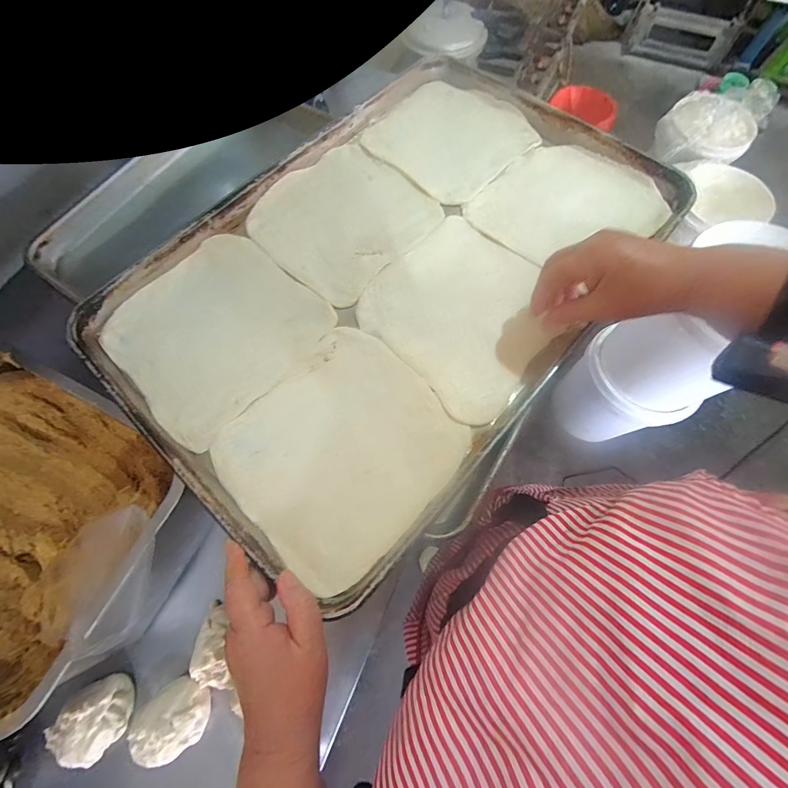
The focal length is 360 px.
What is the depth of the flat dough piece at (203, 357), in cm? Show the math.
Opposite edges: (157, 423), (305, 286)
Real span: about 21.5 cm
Span in pixels = sqrt((305 - 157)^2 + (423 - 286)^2) = 202 px
Distance from the camera = focal length * real span / span in pixels = 360 * 21.5 / 202 = 38.3 cm
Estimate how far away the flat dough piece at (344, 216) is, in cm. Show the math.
Opposite edges: (392, 167), (290, 276)
Real span: about 17.8 cm
Span in pixels = sqrt((392 - 290)^2 + (276 - 167)^2) = 149 px
Distance from the camera = focal length * real span / span in pixels = 360 * 17.8 / 149 = 43.0 cm
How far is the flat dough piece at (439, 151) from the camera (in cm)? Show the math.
Opposite edges: (360, 137), (540, 143)
Real span: about 23.8 cm
Span in pixels = sqrt((540 - 360)^2 + (143 - 137)^2) = 180 px
Distance from the camera = focal length * real span / span in pixels = 360 * 23.8 / 180 = 47.6 cm
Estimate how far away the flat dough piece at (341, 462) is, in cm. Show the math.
Opposite edges: (262, 532), (422, 379)
Real span: about 20.4 cm
Span in pixels = sqrt((422 - 262)^2 + (532 - 379)^2) = 221 px
Distance from the camera = focal length * real span / span in pixels = 360 * 20.4 / 221 = 33.2 cm
